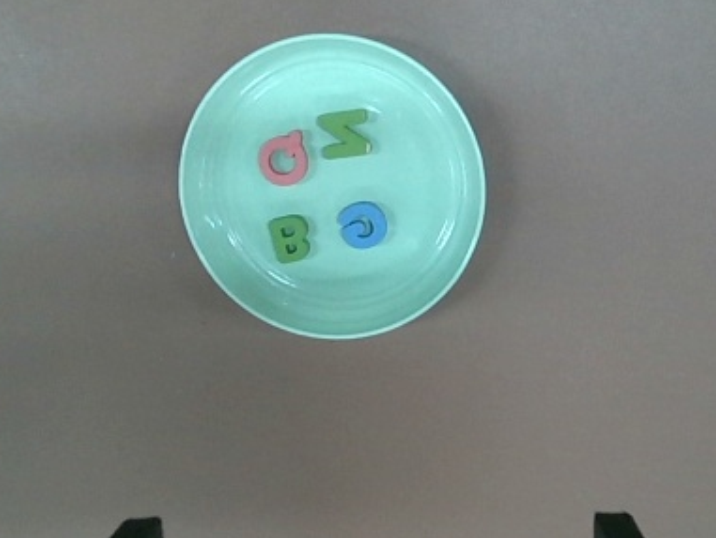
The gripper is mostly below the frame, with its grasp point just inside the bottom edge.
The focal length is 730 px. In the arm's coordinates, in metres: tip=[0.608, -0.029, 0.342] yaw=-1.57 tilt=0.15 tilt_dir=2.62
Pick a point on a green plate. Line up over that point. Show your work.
Green plate: at (235, 269)
Going straight down, the gripper lands at: (442, 230)
Error right in the image ≈ -0.140 m
Error up in the image ≈ -0.025 m
Image right, in the arm's axes = (cos(yaw), sin(yaw)) = (cos(-1.57), sin(-1.57)) = (0.001, -1.000)
Image up, in the arm's axes = (-sin(yaw), cos(yaw)) = (1.000, 0.001)
Move = error right * image right + error up * image up = -0.140 * (0.001, -1.000) + (-0.025) * (1.000, 0.001) = (-0.025, 0.140) m
New position = tip + move = (0.608, -0.029) + (-0.025, 0.140) = (0.583, 0.111) m
Distance to move = sqrt((-0.025)^2 + 0.140^2) = 0.142 m
Lined up before moving (within 0.02 m)? 0.142 >= 0.02, so no
